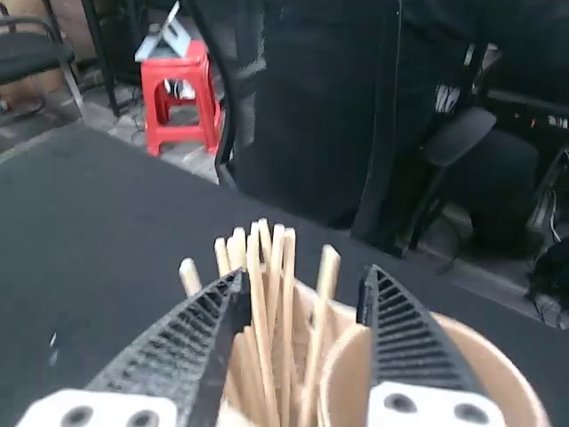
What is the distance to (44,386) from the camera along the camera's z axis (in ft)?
1.060

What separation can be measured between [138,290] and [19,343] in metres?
0.105

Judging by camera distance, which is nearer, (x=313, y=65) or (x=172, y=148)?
(x=313, y=65)

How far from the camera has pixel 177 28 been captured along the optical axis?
4.034 feet

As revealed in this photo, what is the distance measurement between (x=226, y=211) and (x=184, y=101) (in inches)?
39.56

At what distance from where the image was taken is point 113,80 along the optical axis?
57.93 inches

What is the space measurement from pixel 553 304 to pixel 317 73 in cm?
91.3

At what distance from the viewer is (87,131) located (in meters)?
0.576

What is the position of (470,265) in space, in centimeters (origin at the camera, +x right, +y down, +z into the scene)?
(54.2, 16.5, 114.7)

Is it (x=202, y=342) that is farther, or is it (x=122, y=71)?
(x=122, y=71)

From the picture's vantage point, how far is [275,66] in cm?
63.9

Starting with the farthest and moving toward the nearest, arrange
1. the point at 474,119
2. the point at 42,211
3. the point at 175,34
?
the point at 175,34 > the point at 474,119 > the point at 42,211

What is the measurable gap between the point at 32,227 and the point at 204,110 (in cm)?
87.5

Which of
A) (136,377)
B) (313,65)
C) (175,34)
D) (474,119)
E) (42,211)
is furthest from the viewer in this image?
(175,34)

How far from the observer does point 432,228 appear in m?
1.246

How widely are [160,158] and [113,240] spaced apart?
0.464ft

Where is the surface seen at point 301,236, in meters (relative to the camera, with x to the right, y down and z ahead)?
(0.024, 0.031, 0.433)

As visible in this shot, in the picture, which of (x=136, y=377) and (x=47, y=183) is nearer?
(x=136, y=377)

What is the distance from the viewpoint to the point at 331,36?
1.798ft

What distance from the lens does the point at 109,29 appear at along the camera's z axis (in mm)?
1405

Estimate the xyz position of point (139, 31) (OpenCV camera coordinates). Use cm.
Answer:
(-47.8, -59.9, 138.2)

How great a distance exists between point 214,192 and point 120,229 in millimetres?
113

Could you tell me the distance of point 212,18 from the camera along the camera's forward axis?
685 mm
